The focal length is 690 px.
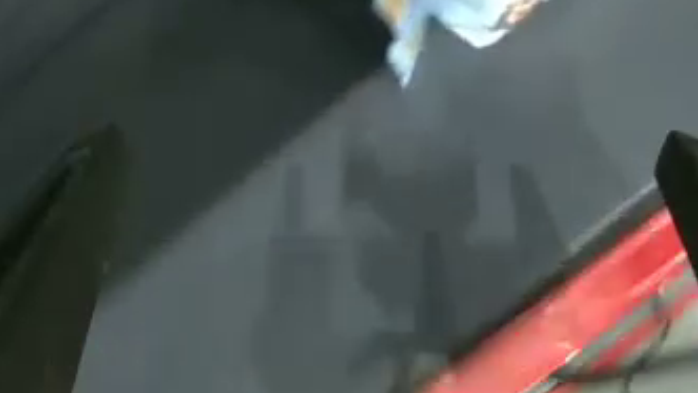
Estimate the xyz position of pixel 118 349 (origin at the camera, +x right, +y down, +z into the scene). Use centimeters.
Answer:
(-12.7, 8.5, 38.3)

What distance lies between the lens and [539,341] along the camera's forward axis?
0.329m

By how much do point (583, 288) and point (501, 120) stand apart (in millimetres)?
89

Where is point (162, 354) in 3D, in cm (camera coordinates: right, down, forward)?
(-10.0, 8.5, 37.3)

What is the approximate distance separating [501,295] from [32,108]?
1.051 feet

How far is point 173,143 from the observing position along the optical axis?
405mm

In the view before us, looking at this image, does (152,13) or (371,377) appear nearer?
(371,377)

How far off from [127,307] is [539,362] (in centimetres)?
22.3

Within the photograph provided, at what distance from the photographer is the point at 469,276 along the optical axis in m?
0.329

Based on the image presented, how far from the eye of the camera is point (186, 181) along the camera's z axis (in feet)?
1.300

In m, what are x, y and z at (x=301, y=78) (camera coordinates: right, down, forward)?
(-0.026, -0.066, 0.388)

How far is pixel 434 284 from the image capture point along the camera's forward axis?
334 mm

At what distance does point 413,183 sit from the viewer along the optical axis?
35.0cm

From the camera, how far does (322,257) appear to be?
1.171 feet

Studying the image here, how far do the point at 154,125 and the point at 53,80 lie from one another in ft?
0.289

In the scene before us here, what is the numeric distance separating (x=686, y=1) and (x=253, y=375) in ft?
0.906

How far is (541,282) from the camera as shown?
0.317 meters

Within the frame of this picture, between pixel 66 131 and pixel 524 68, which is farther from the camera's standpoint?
pixel 66 131

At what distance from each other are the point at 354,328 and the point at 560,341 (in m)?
0.099

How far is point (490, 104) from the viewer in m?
0.344

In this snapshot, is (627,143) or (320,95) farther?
(320,95)
